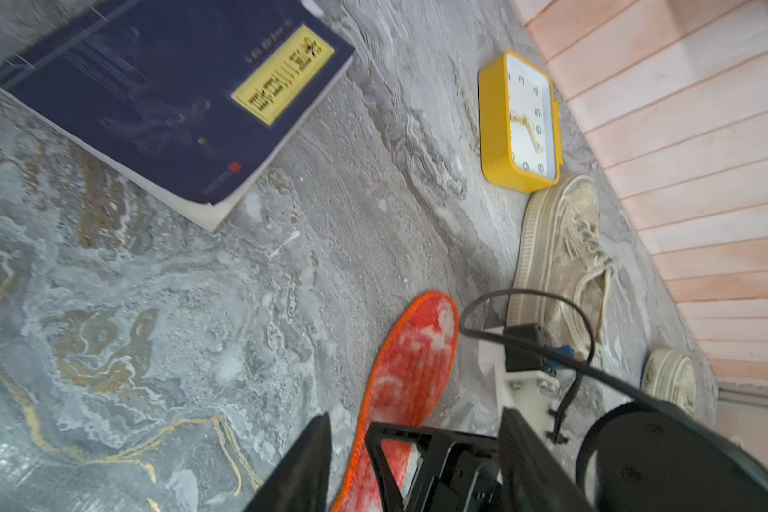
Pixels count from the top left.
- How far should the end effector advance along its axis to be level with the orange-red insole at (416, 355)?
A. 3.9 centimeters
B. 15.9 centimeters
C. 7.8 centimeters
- B.
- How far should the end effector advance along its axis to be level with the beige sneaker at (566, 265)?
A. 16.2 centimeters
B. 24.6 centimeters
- B.
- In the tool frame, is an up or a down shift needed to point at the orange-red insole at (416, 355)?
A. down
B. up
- A.
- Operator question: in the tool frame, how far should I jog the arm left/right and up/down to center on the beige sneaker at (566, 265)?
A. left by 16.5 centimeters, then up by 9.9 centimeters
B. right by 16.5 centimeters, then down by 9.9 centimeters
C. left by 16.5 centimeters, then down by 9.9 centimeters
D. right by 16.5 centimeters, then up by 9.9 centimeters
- B.
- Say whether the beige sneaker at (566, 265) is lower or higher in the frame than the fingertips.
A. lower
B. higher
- B.
